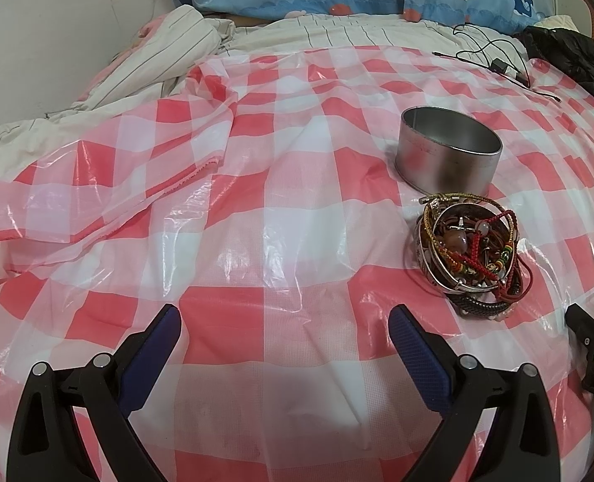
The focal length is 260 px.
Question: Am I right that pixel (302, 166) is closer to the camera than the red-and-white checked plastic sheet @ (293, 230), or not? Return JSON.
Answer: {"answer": false}

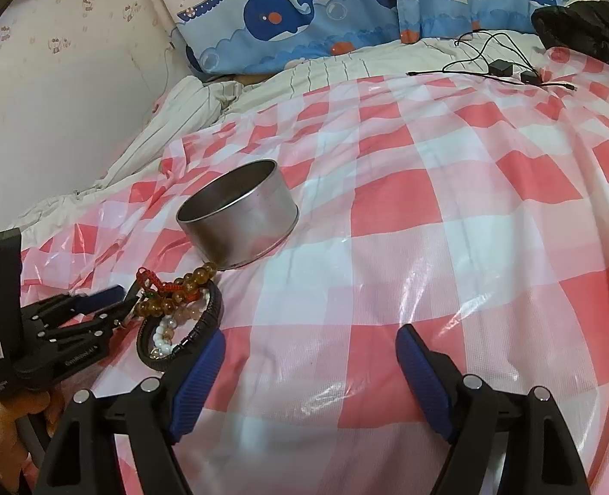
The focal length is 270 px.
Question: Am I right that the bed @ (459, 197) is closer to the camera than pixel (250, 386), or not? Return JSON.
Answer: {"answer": false}

